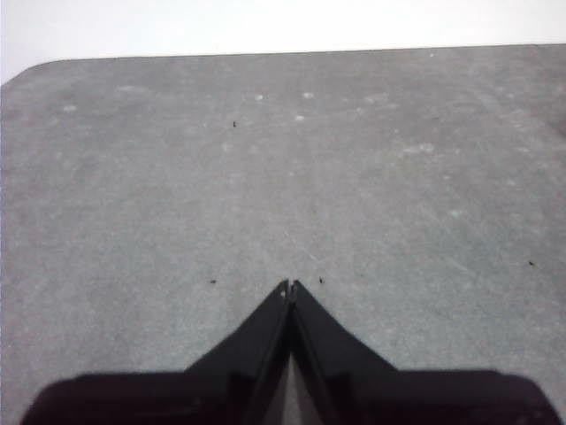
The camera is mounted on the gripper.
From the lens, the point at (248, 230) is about 310 millimeters away.
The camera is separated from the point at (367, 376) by 57 millimeters.
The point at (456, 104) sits 496 millimeters from the camera.
